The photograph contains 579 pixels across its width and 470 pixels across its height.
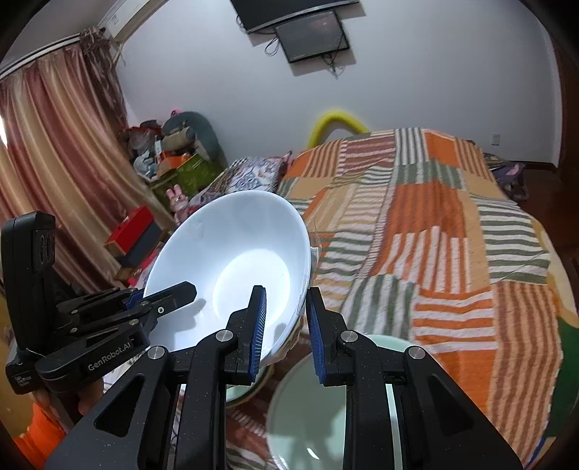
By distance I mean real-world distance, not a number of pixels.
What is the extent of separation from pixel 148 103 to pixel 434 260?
2223mm

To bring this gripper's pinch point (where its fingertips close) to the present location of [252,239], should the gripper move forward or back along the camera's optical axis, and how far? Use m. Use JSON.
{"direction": "forward", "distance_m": 0.055}

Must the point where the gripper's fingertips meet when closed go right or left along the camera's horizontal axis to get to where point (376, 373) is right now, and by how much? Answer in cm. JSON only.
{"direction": "right", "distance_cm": 2.8}

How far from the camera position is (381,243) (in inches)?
14.13

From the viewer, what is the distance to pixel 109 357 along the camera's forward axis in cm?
7.9

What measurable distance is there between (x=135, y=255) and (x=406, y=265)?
1064 millimetres

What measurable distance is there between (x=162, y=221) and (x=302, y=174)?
1370 mm

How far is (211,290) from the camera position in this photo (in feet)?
0.609

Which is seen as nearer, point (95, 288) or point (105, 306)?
point (105, 306)

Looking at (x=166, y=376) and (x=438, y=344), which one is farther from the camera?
(x=438, y=344)

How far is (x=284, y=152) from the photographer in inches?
62.52

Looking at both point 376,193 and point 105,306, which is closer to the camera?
point 105,306

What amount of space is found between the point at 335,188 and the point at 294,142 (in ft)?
3.565

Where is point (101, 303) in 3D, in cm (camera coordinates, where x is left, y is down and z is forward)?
(15.6, 5.4, 13.9)

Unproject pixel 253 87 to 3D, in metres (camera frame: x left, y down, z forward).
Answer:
(0.206, -1.048, 1.268)

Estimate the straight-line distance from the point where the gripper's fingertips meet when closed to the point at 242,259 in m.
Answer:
0.072

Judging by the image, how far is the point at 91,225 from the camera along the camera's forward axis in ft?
3.808

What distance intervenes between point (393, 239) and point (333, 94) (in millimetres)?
1270

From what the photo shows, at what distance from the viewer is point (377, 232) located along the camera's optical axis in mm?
381

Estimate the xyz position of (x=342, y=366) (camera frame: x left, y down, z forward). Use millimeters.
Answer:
(-20, 44, 67)

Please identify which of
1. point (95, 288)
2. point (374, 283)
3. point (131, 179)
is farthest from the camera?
point (131, 179)

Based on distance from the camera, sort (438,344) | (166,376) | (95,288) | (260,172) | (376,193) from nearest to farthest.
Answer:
(166,376) < (438,344) < (376,193) < (260,172) < (95,288)

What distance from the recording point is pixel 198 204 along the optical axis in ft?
3.126

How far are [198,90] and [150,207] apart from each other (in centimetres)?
98.9

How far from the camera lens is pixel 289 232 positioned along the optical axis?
0.512 ft

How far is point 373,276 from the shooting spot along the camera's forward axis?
0.968 ft

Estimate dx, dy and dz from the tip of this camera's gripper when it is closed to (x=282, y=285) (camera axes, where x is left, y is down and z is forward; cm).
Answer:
(0.2, -0.4, 2.9)
